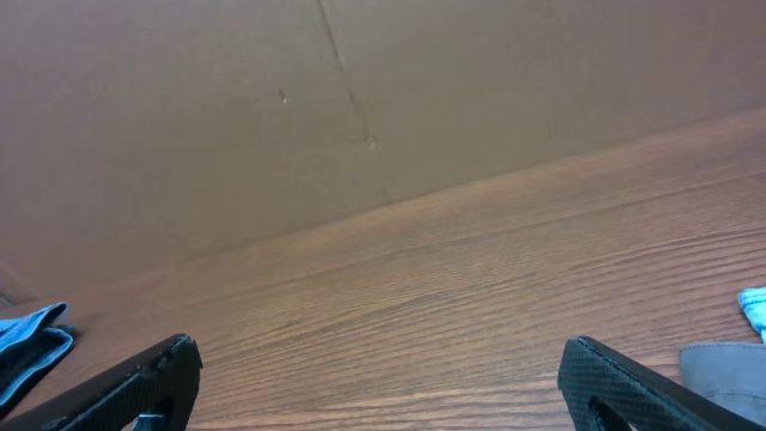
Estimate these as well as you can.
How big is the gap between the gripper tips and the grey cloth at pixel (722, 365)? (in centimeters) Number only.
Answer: 24.7
